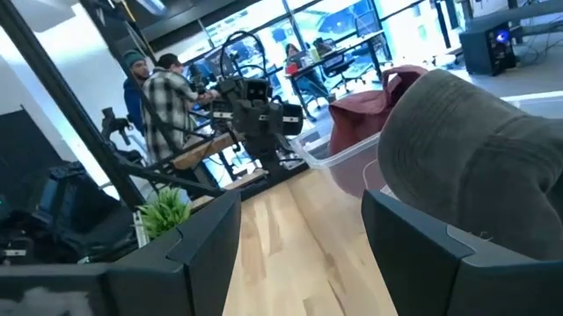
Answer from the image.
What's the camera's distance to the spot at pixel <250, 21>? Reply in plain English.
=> The distance from the camera to the spot at pixel <250, 21> is 4186 millimetres.
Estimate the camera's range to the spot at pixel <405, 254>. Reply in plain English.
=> In camera coordinates, the spot at pixel <405, 254> has a depth of 87 millimetres.
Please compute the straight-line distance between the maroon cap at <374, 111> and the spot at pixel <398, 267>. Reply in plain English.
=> The actual distance between the maroon cap at <374, 111> and the spot at pixel <398, 267> is close to 456 millimetres.
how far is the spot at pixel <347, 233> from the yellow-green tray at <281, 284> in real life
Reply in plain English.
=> I'd need a view that shows the yellow-green tray, and this one doesn't.
